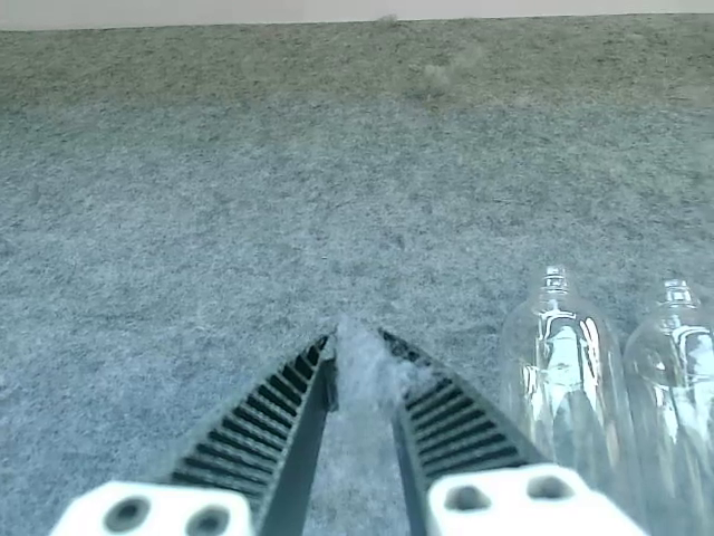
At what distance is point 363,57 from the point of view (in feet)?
1.184

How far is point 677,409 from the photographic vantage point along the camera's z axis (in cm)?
18.5

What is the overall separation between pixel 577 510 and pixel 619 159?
251 mm

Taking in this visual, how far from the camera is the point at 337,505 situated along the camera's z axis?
17.2 cm

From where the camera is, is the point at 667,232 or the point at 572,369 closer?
the point at 572,369

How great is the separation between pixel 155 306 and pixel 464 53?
10.61 inches

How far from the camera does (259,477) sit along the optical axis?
8.5 centimetres

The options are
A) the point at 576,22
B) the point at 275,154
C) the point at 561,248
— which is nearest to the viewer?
the point at 561,248

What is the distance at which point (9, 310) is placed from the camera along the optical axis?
23.4 cm

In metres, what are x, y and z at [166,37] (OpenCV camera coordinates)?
(-0.148, -0.181, 0.395)

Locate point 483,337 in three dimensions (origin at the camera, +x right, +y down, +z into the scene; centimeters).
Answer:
(5.3, 2.8, 21.0)

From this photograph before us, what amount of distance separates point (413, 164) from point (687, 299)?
14.7 centimetres

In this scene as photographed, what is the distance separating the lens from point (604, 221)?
0.811ft

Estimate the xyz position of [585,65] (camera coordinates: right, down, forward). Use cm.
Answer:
(15.2, -13.6, 33.6)

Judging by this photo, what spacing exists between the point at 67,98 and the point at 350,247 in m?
0.244

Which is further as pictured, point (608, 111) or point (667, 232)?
point (608, 111)

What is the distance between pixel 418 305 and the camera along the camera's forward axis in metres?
0.222

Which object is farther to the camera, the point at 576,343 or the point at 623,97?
the point at 623,97

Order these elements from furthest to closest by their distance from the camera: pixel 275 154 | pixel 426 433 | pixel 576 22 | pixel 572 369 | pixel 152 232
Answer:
pixel 576 22, pixel 275 154, pixel 152 232, pixel 572 369, pixel 426 433

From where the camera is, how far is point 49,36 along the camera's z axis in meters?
0.408

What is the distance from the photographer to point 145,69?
0.366 meters

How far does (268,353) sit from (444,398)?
0.121 meters

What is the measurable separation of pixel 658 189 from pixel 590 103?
80 millimetres
